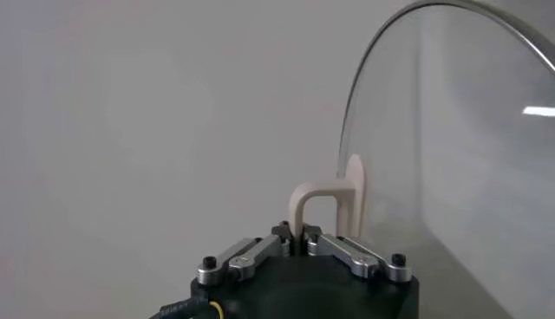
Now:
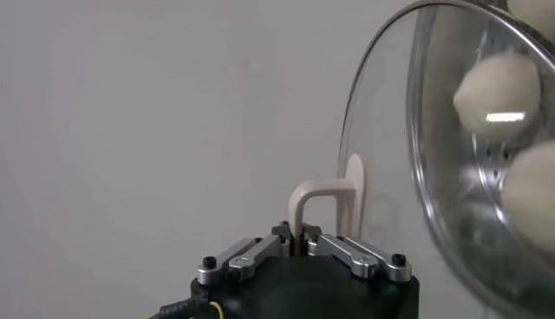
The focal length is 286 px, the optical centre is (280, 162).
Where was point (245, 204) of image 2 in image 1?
[157, 45]
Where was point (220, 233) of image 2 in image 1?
[136, 82]
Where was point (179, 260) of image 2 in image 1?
[100, 118]
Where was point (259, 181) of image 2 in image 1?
[167, 17]
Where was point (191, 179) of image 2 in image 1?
[93, 25]
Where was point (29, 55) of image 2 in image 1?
out of view
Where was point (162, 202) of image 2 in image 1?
[68, 55]
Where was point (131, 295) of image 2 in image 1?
[58, 161]
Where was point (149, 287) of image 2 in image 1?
[75, 151]
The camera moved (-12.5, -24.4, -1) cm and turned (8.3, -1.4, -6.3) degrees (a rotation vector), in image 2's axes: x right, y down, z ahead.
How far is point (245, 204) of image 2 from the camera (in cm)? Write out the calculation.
Same point in image 1: (157, 45)
Lens distortion: small
Without the rotation = (157, 45) rotated by (-8.3, 1.4, 6.3) degrees = (182, 80)
Disparity in y = 80 - 204 = -124 px
Pixels from centre = 80 - 162 = -82 px
Depth = (focal length × move down - pixels from centre × move ahead) / disparity = (286 × (-24.4) - (-82) × (-1)) / (-124) = (-6978.4 - 82) / (-124) = -7060.4 / (-124) = 56.9 cm
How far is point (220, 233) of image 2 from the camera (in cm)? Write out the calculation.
Same point in image 1: (136, 82)
Lens distortion: small
Without the rotation = (136, 82) rotated by (-8.3, 1.4, 6.3) degrees = (156, 112)
Disparity in y = 112 - 233 = -121 px
Pixels from centre = 112 - 162 = -50 px
Depth = (focal length × move down - pixels from centre × move ahead) / disparity = (286 × (-24.4) - (-50) × (-1)) / (-121) = (-6978.4 - 50) / (-121) = -7028.4 / (-121) = 58.1 cm
